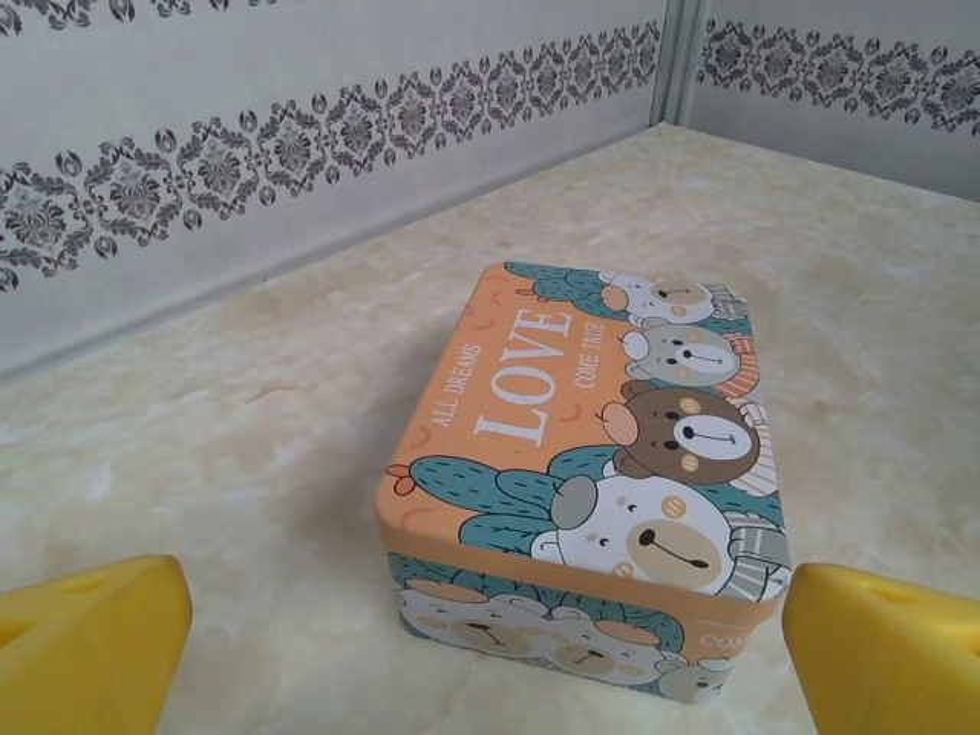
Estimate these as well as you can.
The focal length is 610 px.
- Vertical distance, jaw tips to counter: 14 centimeters.
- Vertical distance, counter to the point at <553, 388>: 7 centimeters.
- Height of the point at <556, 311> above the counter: 7 centimeters.
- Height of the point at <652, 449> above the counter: 7 centimeters.
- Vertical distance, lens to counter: 23 centimeters.
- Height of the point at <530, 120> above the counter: 3 centimeters.
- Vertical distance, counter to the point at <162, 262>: 2 centimeters.
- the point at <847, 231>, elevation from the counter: 0 centimeters.
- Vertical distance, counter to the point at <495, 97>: 7 centimeters.
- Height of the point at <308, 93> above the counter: 11 centimeters.
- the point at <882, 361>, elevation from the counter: 0 centimeters.
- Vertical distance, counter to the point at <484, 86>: 8 centimeters.
